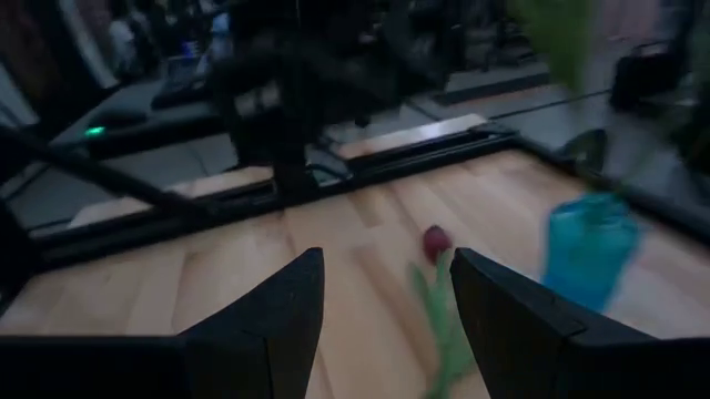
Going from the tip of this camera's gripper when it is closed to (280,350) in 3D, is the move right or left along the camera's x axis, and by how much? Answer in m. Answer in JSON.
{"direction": "left", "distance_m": 0.024}

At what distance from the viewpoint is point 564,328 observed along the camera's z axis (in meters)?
0.061

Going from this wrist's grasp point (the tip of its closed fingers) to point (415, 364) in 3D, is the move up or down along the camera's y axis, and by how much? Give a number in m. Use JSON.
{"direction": "down", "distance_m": 0.114}

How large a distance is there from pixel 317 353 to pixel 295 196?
259 mm

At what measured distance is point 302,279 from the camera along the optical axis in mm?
80

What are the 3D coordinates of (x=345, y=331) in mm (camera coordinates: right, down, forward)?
(-11, 119, 328)

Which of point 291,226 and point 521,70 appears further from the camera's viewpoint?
point 521,70

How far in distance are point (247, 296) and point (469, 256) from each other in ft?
0.188

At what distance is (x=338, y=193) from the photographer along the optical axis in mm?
540

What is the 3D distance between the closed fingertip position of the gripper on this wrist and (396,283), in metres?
0.273

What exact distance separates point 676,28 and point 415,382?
3373 mm

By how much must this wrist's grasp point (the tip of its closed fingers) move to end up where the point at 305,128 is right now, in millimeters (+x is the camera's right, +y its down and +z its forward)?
(-47, -70, 144)

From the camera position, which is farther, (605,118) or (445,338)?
(605,118)

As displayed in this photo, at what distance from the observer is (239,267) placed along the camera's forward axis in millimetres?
425

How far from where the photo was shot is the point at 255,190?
549 millimetres

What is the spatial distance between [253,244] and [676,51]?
324.3 centimetres

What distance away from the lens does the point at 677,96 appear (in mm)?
2434

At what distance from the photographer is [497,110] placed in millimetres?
2972

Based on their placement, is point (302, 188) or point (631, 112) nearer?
point (302, 188)

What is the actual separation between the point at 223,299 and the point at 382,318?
17.2 cm

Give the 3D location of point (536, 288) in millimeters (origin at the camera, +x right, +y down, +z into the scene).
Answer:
(38, 19, 77)

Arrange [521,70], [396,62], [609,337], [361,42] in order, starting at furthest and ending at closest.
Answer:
[521,70], [361,42], [396,62], [609,337]

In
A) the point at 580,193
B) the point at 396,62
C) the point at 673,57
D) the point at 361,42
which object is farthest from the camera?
the point at 673,57

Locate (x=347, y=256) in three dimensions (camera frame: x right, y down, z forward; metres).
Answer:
(-0.012, 0.064, 0.419)

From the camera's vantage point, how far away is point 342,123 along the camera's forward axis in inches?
9.56

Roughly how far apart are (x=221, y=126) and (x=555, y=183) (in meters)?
0.682

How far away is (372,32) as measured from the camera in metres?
0.261
